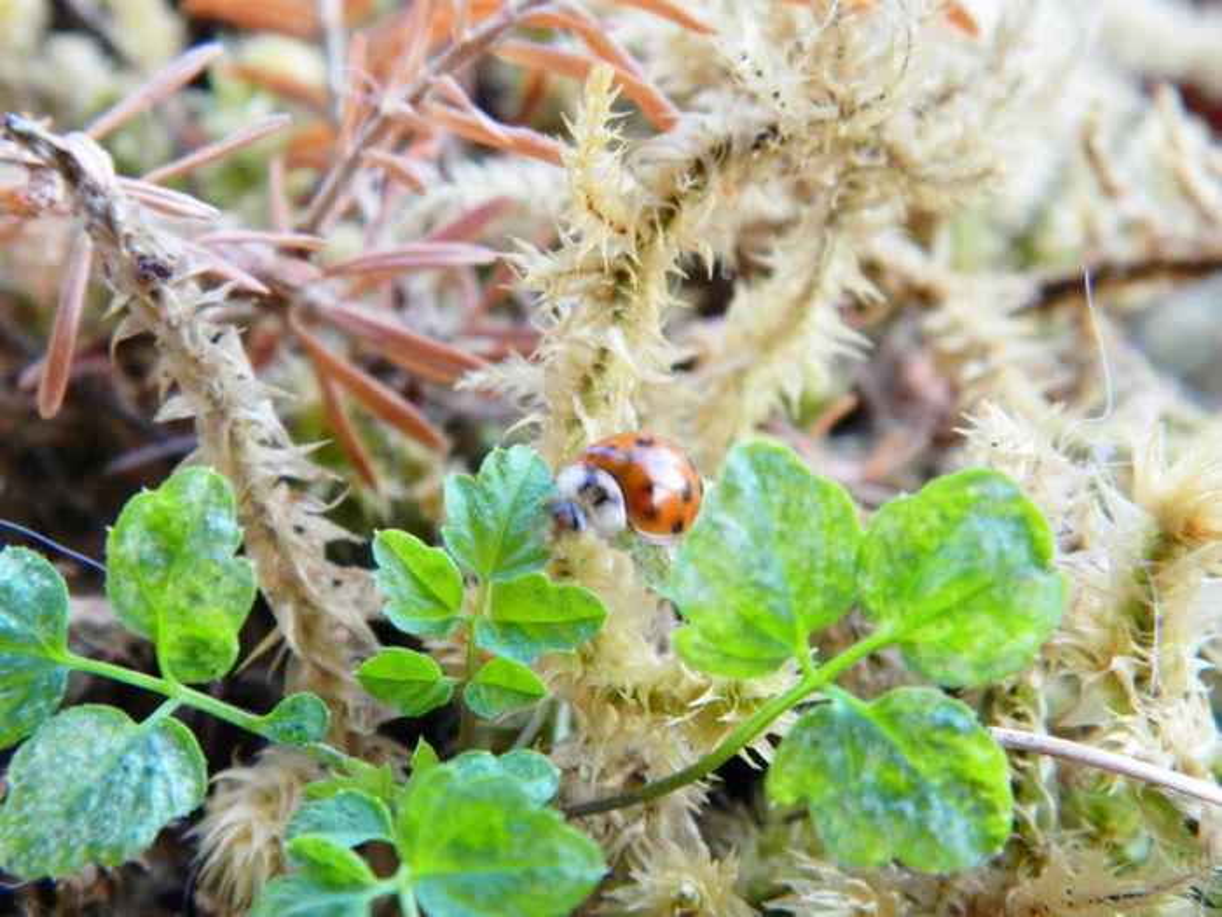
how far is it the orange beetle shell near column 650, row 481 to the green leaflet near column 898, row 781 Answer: 18 millimetres
